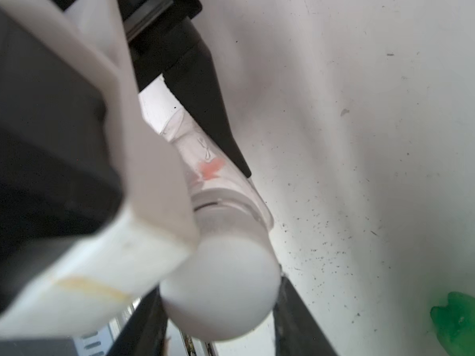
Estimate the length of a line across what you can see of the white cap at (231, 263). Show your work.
Actual size ≈ 4.0 cm
Edges: (196, 337), (254, 217)
Size in pixels = √((254 - 196)² + (337 - 217)²) = 133 px
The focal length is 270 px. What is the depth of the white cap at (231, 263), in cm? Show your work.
Distance from the camera = focal length · actual size / size in pixels = 270 · 4.0 / 133 = 8.1 cm
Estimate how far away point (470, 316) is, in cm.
26.9
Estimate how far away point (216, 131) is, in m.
0.122
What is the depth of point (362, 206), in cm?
29.9
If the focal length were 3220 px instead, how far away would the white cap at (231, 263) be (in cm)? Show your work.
Distance from the camera = focal length · actual size / size in pixels = 3220 · 4.0 / 133 = 96.8 cm
